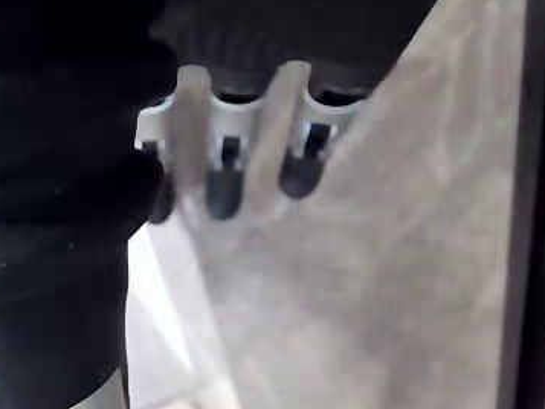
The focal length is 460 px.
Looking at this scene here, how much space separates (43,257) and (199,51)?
4.9cm

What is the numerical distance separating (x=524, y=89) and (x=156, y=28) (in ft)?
0.786

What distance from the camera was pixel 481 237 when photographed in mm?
274

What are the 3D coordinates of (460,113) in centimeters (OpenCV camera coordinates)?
(8.5, -4.1, 24.1)

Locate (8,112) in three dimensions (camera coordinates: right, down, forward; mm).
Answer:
(-27, -10, 45)

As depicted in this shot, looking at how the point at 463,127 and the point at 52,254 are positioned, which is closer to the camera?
the point at 52,254

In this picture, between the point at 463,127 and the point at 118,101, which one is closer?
the point at 118,101

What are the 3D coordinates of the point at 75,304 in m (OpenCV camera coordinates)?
(-0.028, 0.014, 0.062)

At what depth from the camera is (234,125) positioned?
160 millimetres

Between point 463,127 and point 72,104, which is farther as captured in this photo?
point 463,127

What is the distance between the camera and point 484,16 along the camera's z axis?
23.3 cm

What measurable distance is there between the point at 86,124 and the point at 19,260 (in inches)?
0.73

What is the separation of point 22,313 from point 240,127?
11.4 cm

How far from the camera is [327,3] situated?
0.081 meters

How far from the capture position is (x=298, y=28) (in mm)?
84

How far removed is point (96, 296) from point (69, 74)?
3.2 centimetres

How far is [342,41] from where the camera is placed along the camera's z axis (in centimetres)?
8.9

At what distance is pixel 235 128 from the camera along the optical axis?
16.2 centimetres

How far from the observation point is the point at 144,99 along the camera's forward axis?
6.1 centimetres

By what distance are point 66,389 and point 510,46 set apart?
248mm

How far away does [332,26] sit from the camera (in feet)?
0.280
